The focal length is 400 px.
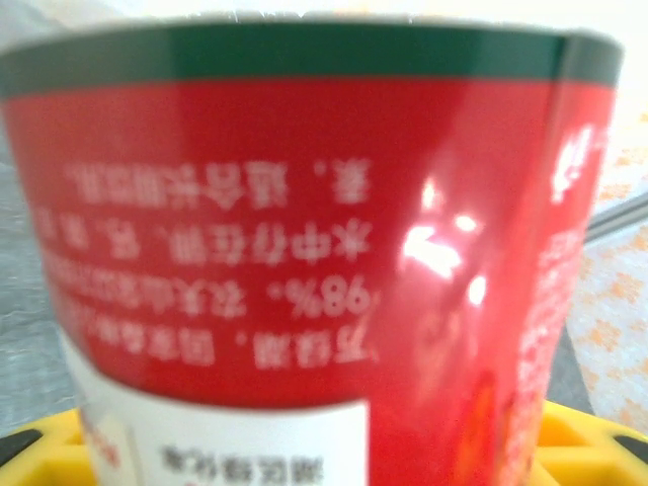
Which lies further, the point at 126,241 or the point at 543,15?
the point at 543,15

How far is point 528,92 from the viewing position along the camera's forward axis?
5.0 cm

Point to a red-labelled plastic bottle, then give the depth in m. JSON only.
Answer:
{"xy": [305, 224], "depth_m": 0.046}

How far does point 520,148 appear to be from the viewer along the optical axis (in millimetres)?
52

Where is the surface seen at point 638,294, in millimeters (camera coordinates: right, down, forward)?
(566, 89, 698)

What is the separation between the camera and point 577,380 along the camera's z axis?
0.674 meters

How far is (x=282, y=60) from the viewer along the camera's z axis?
0.139 feet

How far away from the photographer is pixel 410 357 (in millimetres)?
52

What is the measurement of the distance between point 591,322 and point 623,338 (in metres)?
0.058

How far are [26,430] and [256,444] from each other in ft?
0.140

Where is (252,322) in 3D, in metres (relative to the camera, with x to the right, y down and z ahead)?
(-0.008, 0.010, 0.048)

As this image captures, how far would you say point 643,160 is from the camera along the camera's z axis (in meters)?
0.633

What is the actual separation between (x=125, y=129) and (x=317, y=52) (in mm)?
24

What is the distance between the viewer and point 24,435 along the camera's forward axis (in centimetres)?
6.3

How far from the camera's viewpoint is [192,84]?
4.3cm

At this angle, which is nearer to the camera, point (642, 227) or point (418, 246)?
point (418, 246)

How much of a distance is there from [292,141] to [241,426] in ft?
0.118
